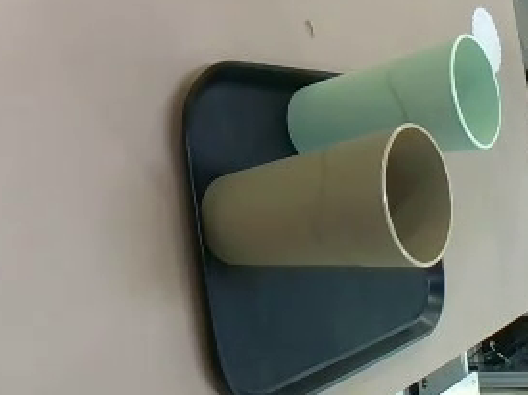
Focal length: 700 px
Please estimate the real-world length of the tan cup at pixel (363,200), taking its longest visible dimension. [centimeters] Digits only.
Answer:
16.9
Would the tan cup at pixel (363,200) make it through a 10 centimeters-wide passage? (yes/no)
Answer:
Yes.
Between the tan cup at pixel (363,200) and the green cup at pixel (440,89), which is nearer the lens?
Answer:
tan cup
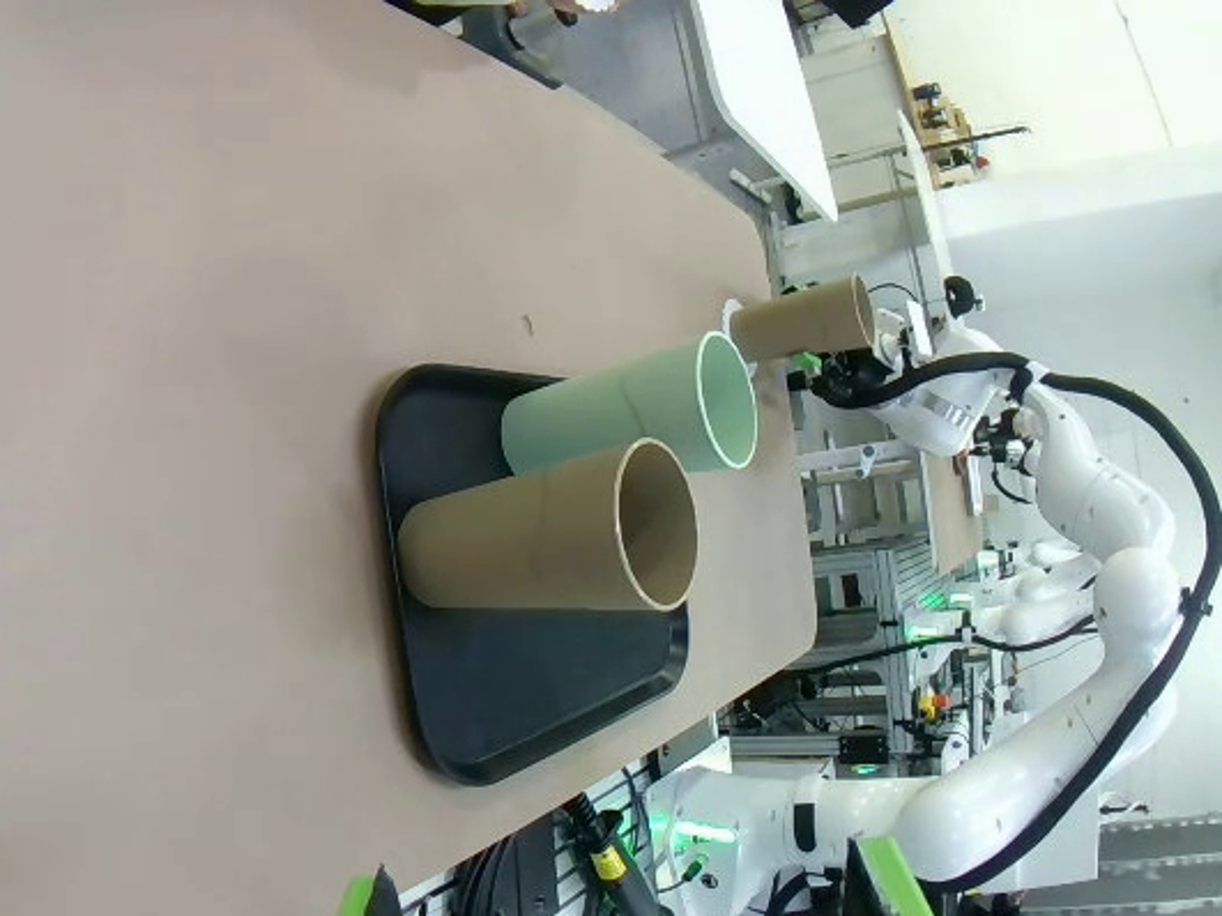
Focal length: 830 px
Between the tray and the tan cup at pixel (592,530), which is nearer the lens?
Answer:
tan cup
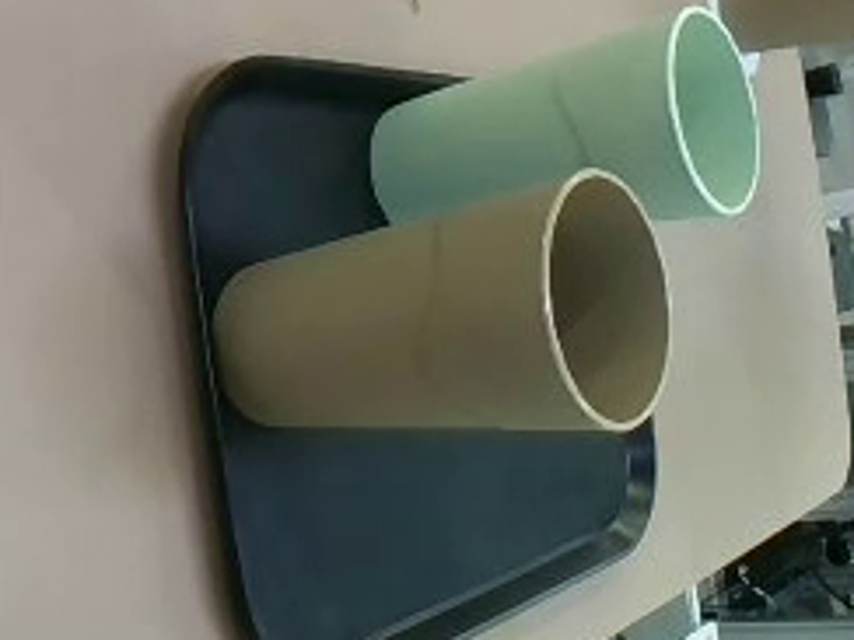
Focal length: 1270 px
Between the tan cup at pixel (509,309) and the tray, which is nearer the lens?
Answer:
tan cup
